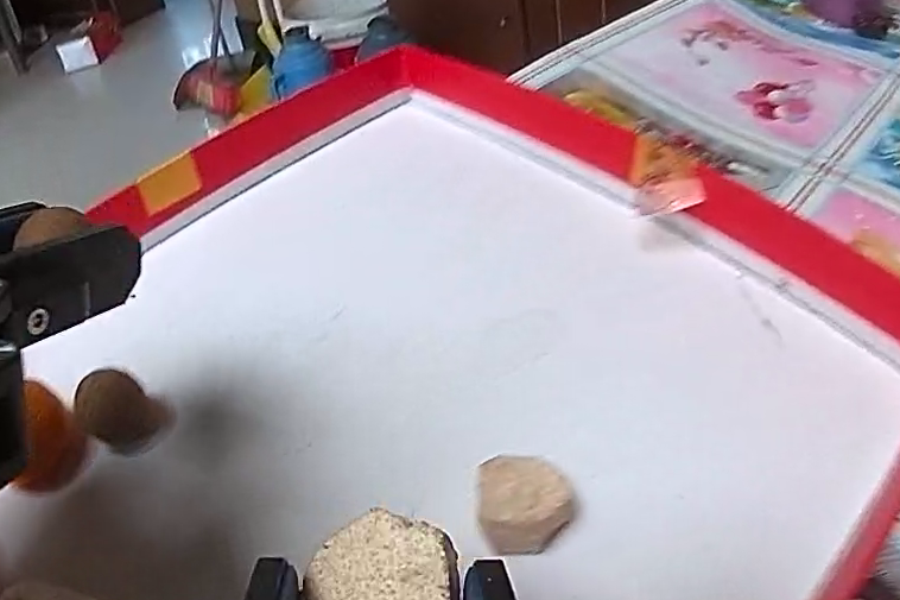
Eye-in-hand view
<question>Can you tell whether the beige speckled chunk at pixel <523, 506> is broader than 0.95 centimetres?
A. Yes
B. No</question>
<answer>A. Yes</answer>
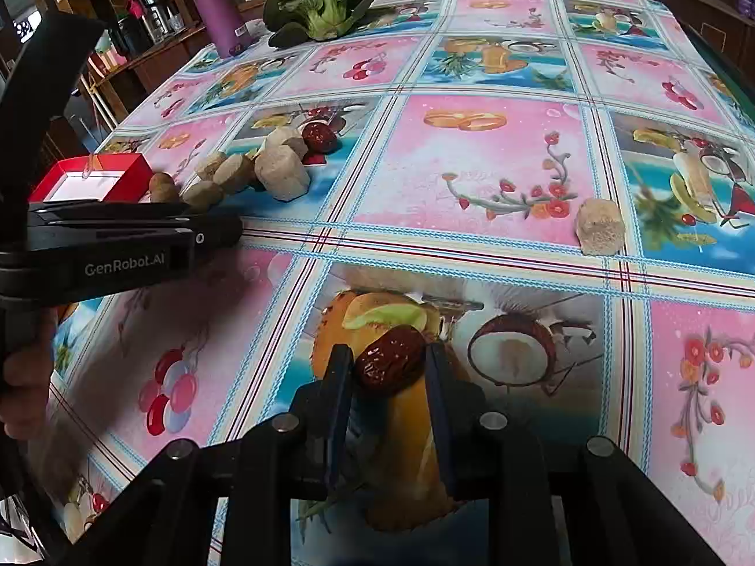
<question>Can you tell whether the wrinkled red date at pixel <387, 365> is broader than 5 centimetres?
A. Yes
B. No</question>
<answer>B. No</answer>
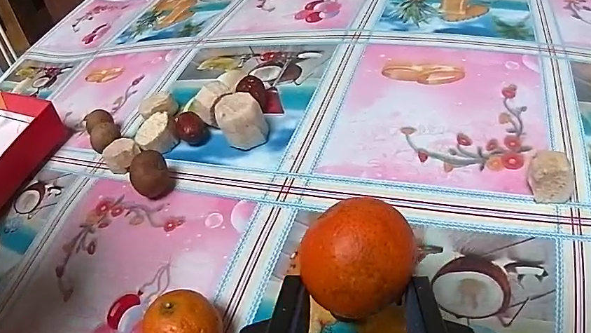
<question>Can you tell whether the orange at pixel <359, 247> is broader than 7 centimetres?
A. Yes
B. No</question>
<answer>B. No</answer>
